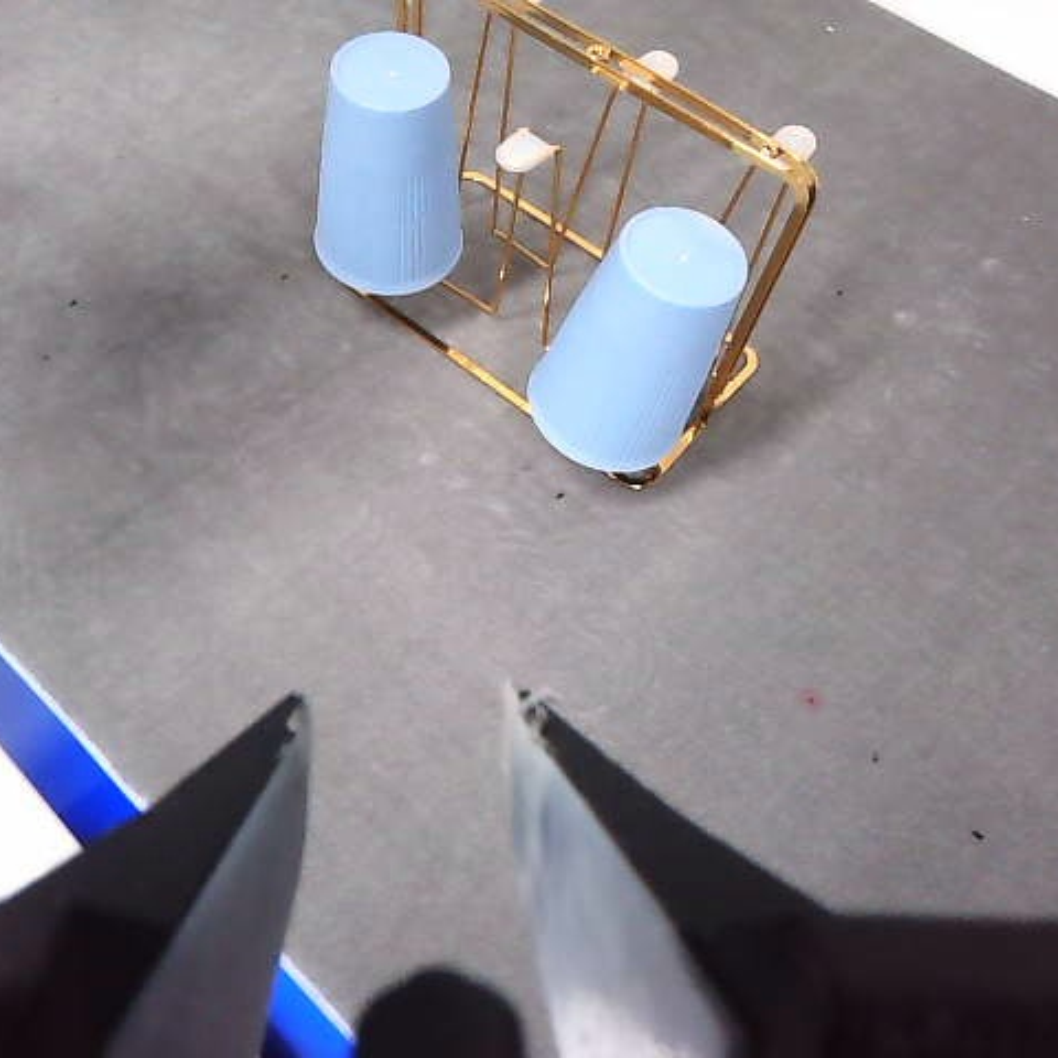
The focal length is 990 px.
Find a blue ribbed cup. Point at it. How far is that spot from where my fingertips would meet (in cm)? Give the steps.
Where the fingertips would meet: pixel (424, 717), depth ≈ 13.4 cm
Blue ribbed cup: pixel (391, 199), depth ≈ 48.3 cm
Ahead = object depth - fingertip depth = 48.3 - 13.4 = 34.9 cm
Right of the fingertips ≈ -1.6 cm
Down from the fingertips ≈ -18.5 cm
Straight-line distance = √(ahead² + right² + down²) = √(34.9² + (-1.6)² + (-18.5)²) = 39.5 cm
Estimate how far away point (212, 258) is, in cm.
58.9
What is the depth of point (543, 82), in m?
0.691
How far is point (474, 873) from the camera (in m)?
0.429
